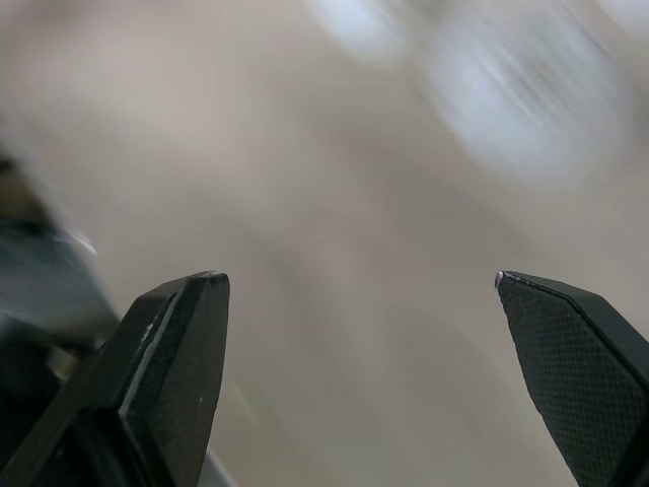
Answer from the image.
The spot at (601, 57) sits 8 in from the camera.
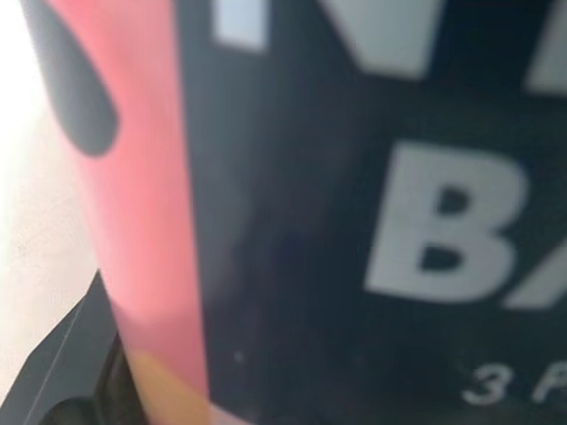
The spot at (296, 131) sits 2 in from the camera.
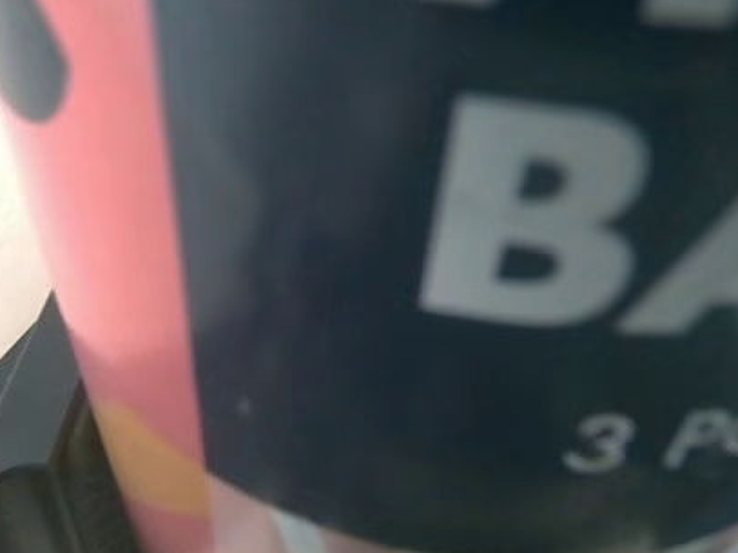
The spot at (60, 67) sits 2 in from the camera.
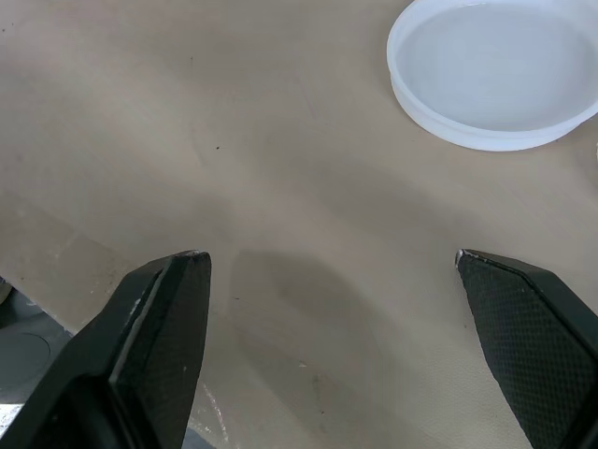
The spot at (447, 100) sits 5 in from the camera.
